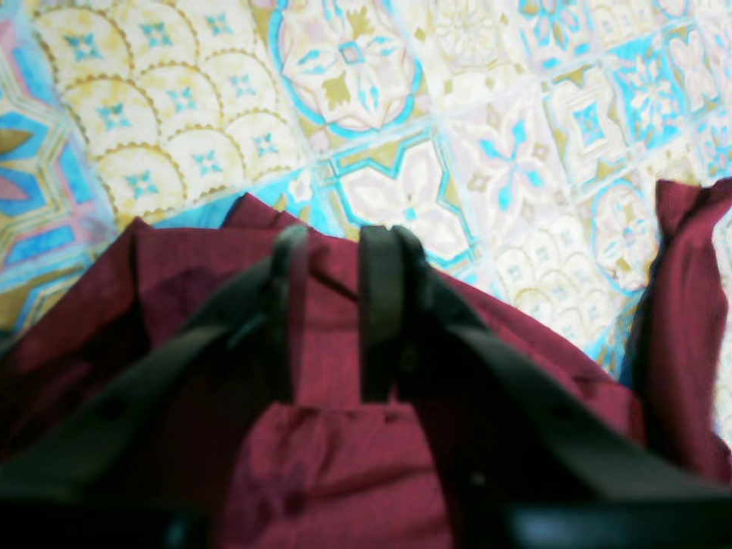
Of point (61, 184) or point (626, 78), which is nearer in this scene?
point (61, 184)

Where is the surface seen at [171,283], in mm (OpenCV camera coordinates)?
(-74, 3, 154)

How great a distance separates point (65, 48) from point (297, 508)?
0.676ft

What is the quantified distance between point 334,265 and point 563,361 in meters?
0.166

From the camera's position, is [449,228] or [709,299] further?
[709,299]

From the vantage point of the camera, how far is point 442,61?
24.7cm

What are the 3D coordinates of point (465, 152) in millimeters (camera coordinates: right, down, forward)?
(59, -72, 250)

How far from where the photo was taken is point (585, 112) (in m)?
0.307

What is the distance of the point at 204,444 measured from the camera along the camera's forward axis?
0.075 meters

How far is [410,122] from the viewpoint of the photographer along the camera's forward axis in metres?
0.232

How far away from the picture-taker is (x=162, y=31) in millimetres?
173

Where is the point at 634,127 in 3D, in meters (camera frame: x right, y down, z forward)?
(0.210, -0.115, 0.334)

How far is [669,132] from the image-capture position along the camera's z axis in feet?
1.175

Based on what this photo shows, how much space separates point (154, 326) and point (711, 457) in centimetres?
36.8

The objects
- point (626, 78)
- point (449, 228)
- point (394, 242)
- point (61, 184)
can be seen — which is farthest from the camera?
point (626, 78)

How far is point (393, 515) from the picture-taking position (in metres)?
0.186

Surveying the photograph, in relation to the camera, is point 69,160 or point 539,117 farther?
point 539,117

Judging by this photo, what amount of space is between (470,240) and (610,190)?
14.4cm

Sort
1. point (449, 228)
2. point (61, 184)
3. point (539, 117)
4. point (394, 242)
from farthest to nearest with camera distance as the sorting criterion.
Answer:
point (539, 117) > point (449, 228) > point (61, 184) > point (394, 242)

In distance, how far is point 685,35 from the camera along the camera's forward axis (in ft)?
1.269

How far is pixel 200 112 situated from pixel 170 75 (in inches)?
0.73

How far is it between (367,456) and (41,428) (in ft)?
0.418

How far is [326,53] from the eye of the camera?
0.211 m
